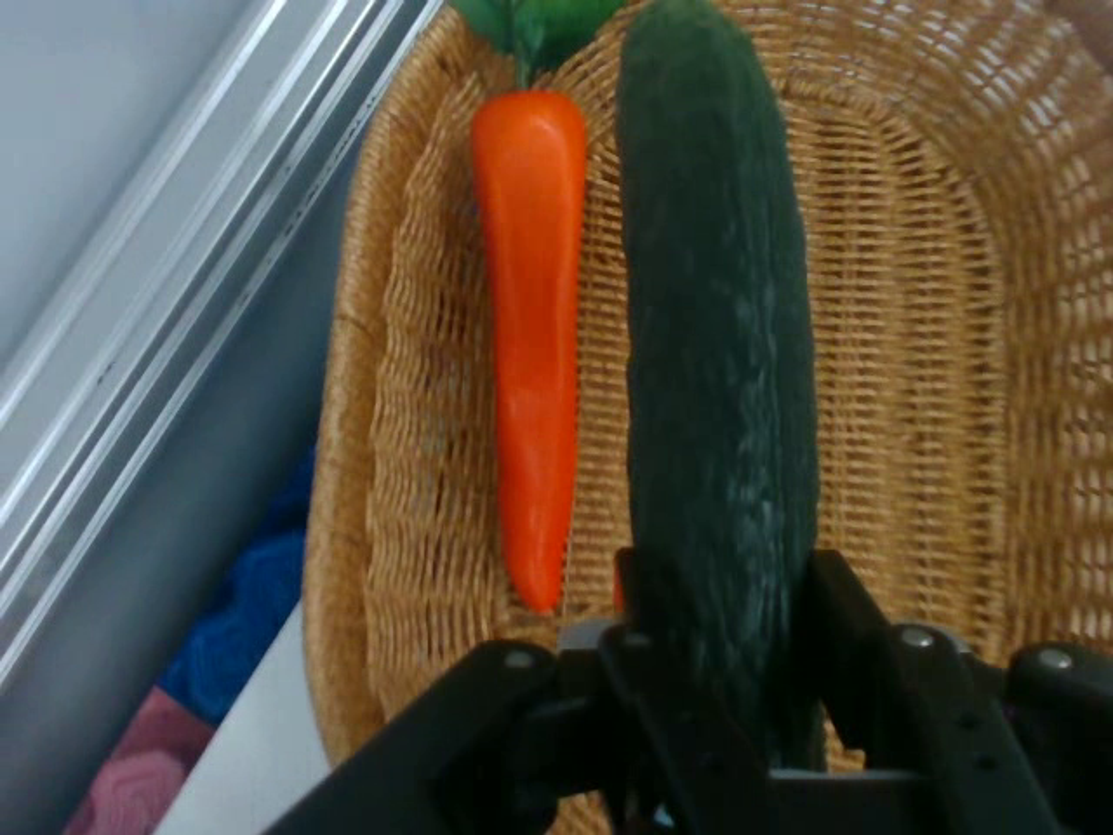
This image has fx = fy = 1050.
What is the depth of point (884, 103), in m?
0.39
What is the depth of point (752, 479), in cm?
15.9
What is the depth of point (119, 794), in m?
0.60
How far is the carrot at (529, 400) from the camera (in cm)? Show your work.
Physical size ≈ 17.1 cm
Endpoints: (529, 91), (529, 609)
Apparent size = 609 - 91 = 518 px
Distance = focal length × physical size / apparent size = 1050 × 17.1 / 518 = 34.7 cm
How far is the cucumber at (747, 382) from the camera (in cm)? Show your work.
Physical size ≈ 2.9 cm
Endpoints: (629, 386), (812, 380)
Apparent size = √((812 - 629)² + (386 - 380)²) = 183 px
Distance = focal length × physical size / apparent size = 1050 × 2.9 / 183 = 16.6 cm
